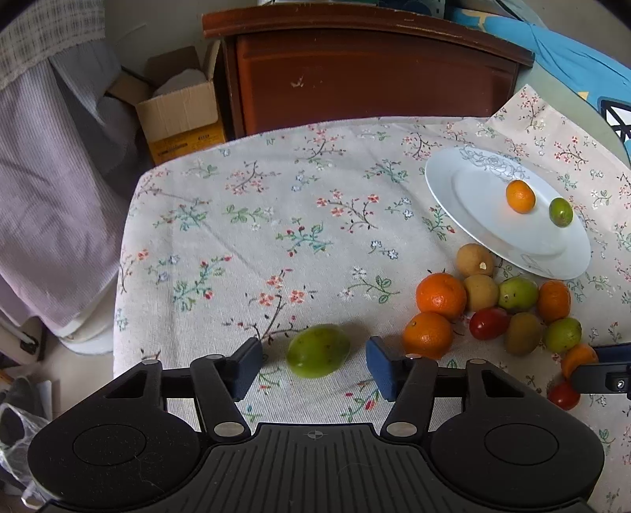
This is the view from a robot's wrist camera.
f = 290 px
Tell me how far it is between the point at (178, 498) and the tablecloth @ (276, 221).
That's roughly 21.4 cm.
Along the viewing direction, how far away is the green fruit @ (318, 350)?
Looks like 14.3 cm.
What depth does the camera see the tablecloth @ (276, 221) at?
Estimated at 23.5 cm.
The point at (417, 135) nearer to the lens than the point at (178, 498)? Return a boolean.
false
